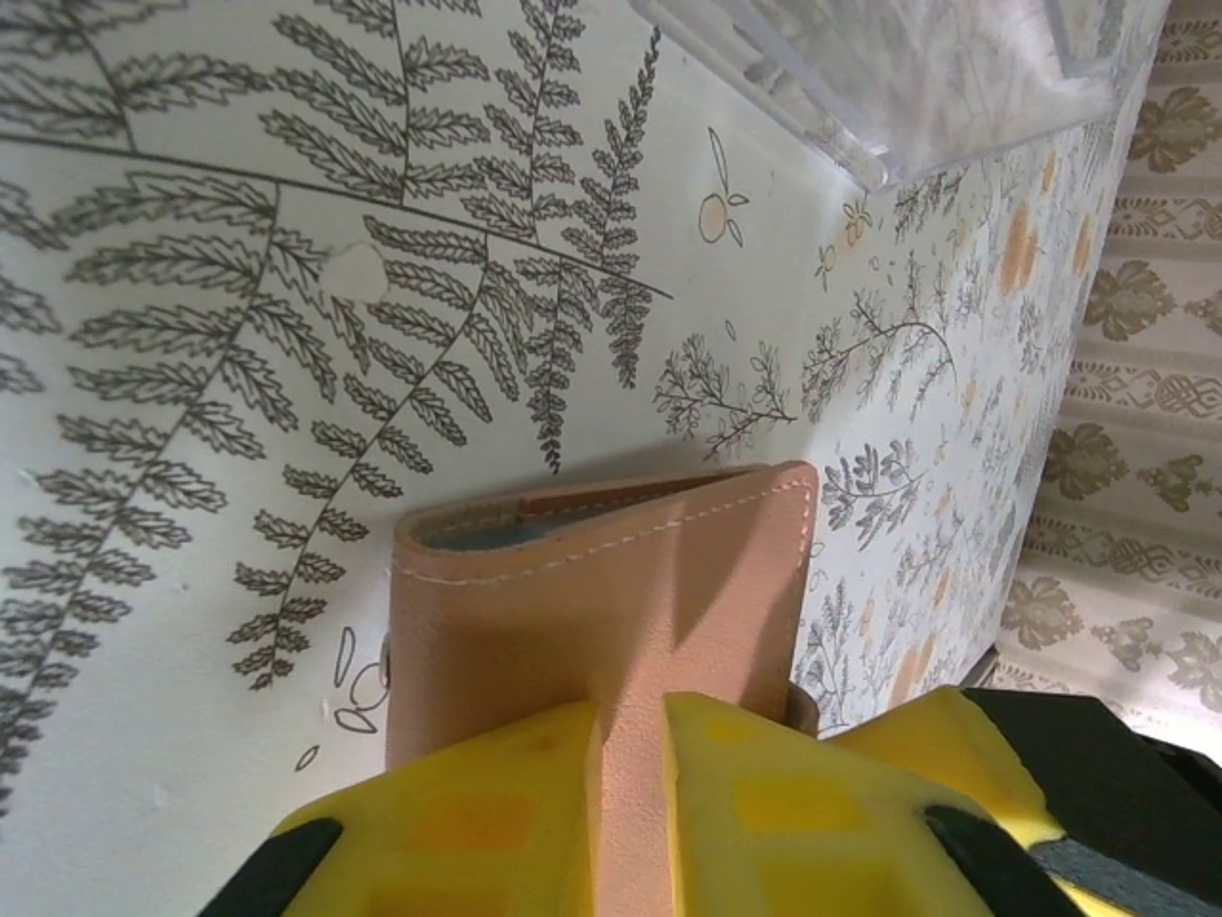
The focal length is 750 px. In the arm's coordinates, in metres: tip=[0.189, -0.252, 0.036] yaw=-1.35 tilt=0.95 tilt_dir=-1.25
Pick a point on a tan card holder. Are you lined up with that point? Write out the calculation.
Tan card holder: pixel (621, 593)
Spot straight below the gripper: (606, 719)
Offset right in the picture ≈ 0.004 m
Offset up in the picture ≈ 0.018 m
Picture right, in the arm's axes = (cos(yaw), sin(yaw)) = (cos(-1.35), sin(-1.35)) = (0.219, -0.976)
Picture up, in the arm's axes = (-sin(yaw), cos(yaw)) = (0.976, 0.219)
Move = offset right × picture right + offset up × picture up = 0.004 × (0.219, -0.976) + 0.018 × (0.976, 0.219) = (0.018, 0.000) m
Goal = tip + move = (0.189, -0.252) + (0.018, 0.000) = (0.207, -0.252) m
Distance to move = √(0.018² + 0.000²) = 0.018 m
Lined up (within 0.02 m)? 0.018 < 0.02, so yes
